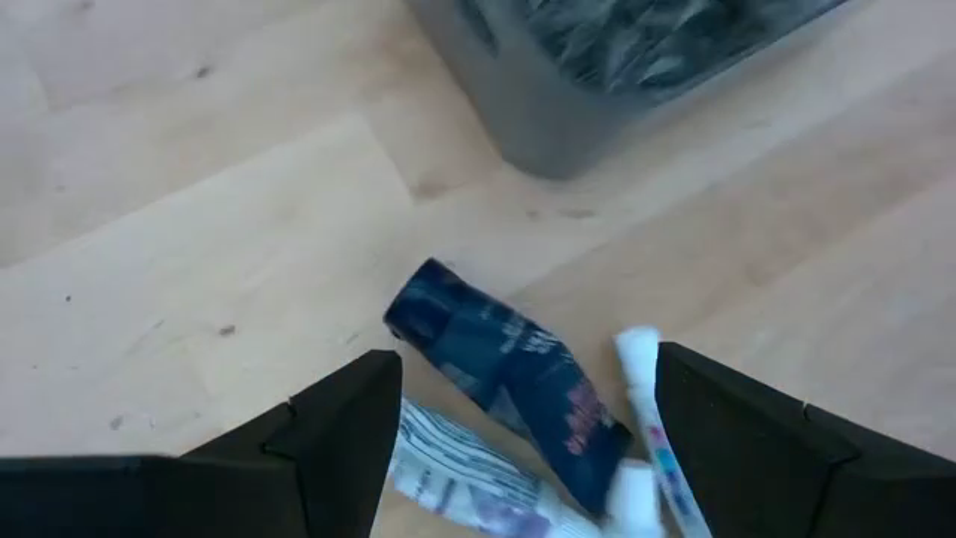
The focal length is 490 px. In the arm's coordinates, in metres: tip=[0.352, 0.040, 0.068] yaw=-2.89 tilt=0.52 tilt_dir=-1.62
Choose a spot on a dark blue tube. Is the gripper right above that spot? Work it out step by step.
Dark blue tube: at (501, 372)
Where the gripper would land: (483, 354)
Offset right in the picture ≈ 0.006 m
Offset up in the picture ≈ -0.006 m
Picture right, in the arm's axes = (cos(yaw), sin(yaw)) = (cos(-2.89), sin(-2.89)) = (-0.969, -0.249)
Picture up, in the arm's axes = (-sin(yaw), cos(yaw)) = (0.249, -0.969)
Move = offset right × picture right + offset up × picture up = 0.006 × (-0.969, -0.249) + (-0.006) × (0.249, -0.969) = (-0.007, 0.004) m
Goal = tip + move = (0.352, 0.040) + (-0.007, 0.004) = (0.345, 0.044) m
Distance to move = √((-0.007)² + 0.004²) = 0.008 m
Lined up (within 0.02 m)? 0.008 < 0.02, so yes
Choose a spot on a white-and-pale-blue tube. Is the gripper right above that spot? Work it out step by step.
White-and-pale-blue tube: at (447, 477)
Where the gripper would land: (483, 354)
Offset right in the picture ≈ -0.012 m
Offset up in the picture ≈ -0.041 m
Picture right, in the arm's axes = (cos(yaw), sin(yaw)) = (cos(-2.89), sin(-2.89)) = (-0.969, -0.249)
Picture up, in the arm's axes = (-sin(yaw), cos(yaw)) = (0.249, -0.969)
Move = offset right × picture right + offset up × picture up = -0.012 × (-0.969, -0.249) + (-0.041) × (0.249, -0.969) = (0.001, 0.043) m
Goal = tip + move = (0.352, 0.040) + (0.001, 0.043) = (0.353, 0.083) m
Distance to move = √(0.001² + 0.043²) = 0.043 m
Lined up (within 0.02 m)? 0.043 ≥ 0.02, so no
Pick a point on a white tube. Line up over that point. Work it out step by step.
White tube: at (644, 426)
Where the gripper would land: (483, 354)
Offset right in the picture ≈ 0.060 m
Offset up in the picture ≈ -0.027 m
Picture right, in the arm's axes = (cos(yaw), sin(yaw)) = (cos(-2.89), sin(-2.89)) = (-0.969, -0.249)
Picture up, in the arm's axes = (-sin(yaw), cos(yaw)) = (0.249, -0.969)
Move = offset right × picture right + offset up × picture up = 0.060 × (-0.969, -0.249) + (-0.027) × (0.249, -0.969) = (-0.065, 0.011) m
Goal = tip + move = (0.352, 0.040) + (-0.065, 0.011) = (0.287, 0.051) m
Distance to move = √((-0.065)² + 0.011²) = 0.066 m
Lined up before the move (within 0.02 m)? 0.066 ≥ 0.02, so no
